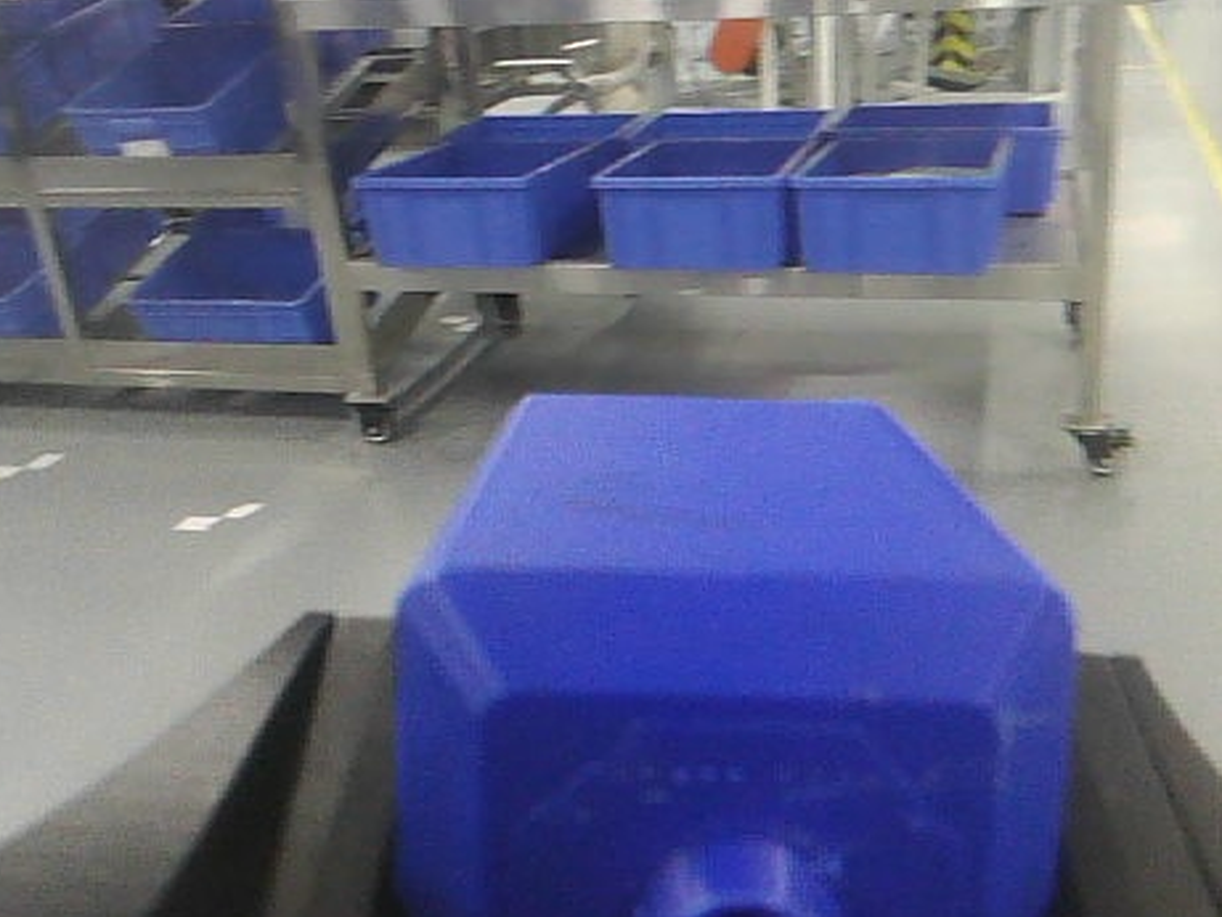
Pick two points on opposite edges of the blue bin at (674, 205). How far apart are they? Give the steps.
Real span ≈ 33.3 cm
Edges: (600, 205), (788, 205)
Span in the image = 788 - 600 = 188 px
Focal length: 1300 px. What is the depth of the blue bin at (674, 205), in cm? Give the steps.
Depth = focal length * real span / span in the image = 1300 * 33.3 / 188 = 230.3 cm
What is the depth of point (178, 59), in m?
2.793
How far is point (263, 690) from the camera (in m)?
0.095
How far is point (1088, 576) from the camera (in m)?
2.014
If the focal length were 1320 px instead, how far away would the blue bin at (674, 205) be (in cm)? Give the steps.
Depth = focal length * real span / span in the image = 1320 * 33.3 / 188 = 233.8 cm
